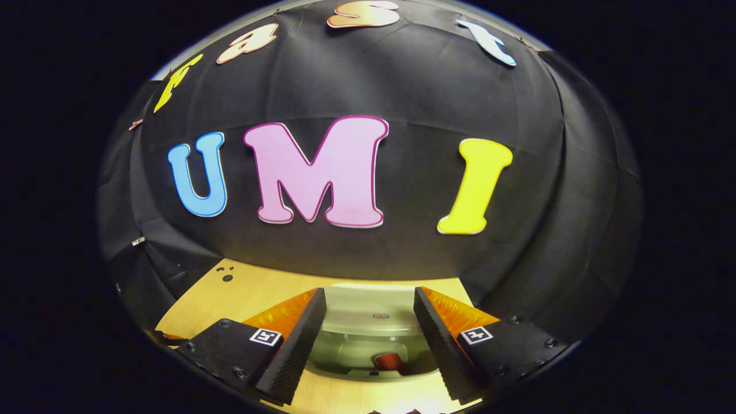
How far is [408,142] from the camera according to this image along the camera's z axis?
356 millimetres

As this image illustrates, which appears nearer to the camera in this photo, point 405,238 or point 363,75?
point 363,75

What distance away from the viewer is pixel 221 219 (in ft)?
1.58

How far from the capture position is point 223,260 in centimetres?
69.5

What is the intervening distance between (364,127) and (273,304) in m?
0.68

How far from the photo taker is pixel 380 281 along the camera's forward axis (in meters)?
0.61

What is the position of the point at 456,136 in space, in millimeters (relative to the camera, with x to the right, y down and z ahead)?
(191, -189, 337)

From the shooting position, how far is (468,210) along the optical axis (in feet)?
1.40

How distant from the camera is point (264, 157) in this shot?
37.7 cm

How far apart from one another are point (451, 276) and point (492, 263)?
0.544 ft

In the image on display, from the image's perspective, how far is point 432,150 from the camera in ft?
1.18

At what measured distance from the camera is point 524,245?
47.7cm

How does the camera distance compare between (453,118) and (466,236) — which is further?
(466,236)

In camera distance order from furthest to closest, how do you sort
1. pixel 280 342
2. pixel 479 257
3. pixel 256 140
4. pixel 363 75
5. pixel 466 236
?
pixel 479 257
pixel 466 236
pixel 256 140
pixel 363 75
pixel 280 342

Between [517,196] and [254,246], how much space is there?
865 mm

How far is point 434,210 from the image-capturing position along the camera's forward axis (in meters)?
0.43

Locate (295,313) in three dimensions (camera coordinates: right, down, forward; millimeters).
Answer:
(-48, 74, 97)

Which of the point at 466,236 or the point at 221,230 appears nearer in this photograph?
the point at 466,236

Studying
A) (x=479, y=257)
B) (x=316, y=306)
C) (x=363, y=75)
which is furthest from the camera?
(x=479, y=257)

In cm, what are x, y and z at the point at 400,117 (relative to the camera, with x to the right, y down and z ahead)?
(6.5, -22.3, 33.0)

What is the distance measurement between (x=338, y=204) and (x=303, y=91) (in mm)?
320

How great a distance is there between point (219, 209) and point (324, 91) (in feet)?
1.64

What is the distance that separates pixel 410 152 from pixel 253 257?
0.70m
